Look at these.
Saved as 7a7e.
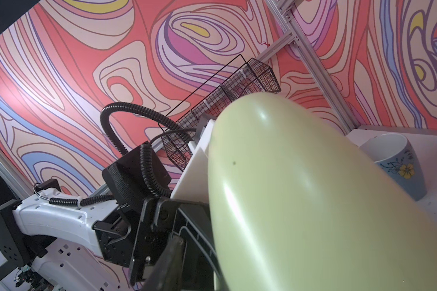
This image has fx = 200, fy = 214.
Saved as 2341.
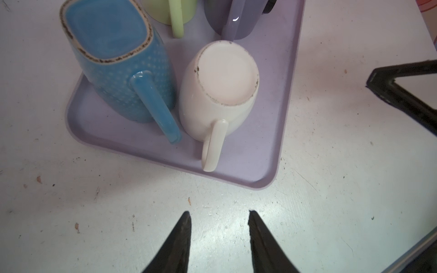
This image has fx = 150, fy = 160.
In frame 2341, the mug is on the left.
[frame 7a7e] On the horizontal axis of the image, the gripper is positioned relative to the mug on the left.
